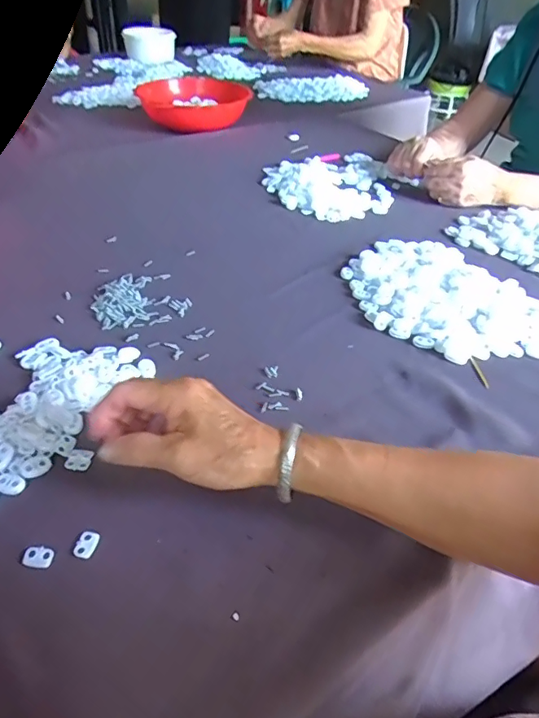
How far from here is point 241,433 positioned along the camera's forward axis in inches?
13.41

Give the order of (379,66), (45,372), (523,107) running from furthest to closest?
1. (379,66)
2. (523,107)
3. (45,372)

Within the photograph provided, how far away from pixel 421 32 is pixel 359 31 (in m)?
0.22

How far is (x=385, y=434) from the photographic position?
0.46 meters

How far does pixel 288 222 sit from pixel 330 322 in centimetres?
25.2

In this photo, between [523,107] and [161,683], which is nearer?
[161,683]

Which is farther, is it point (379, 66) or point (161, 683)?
point (379, 66)

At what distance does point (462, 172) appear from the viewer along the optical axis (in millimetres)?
799

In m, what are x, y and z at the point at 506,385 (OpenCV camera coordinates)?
(0.237, 0.026, 0.513)

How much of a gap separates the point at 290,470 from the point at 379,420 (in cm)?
15.5

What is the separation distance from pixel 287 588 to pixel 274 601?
0.01 meters

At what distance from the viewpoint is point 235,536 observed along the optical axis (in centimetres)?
36.6

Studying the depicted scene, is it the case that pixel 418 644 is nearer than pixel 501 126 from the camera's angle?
Yes

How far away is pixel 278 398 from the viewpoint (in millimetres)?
480

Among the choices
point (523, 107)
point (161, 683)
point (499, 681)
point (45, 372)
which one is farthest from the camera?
point (523, 107)

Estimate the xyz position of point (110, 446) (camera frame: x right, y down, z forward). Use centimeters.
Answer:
(-10.9, 6.0, 35.3)

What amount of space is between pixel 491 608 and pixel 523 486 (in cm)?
14.5

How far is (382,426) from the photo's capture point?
46.4cm

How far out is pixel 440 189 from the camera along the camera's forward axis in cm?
82.7

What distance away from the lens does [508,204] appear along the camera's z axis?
817 millimetres

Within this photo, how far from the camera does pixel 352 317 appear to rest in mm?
586

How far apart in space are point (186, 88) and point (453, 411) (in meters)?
1.00

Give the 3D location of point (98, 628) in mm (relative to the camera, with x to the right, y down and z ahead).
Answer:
(-106, 168, 320)
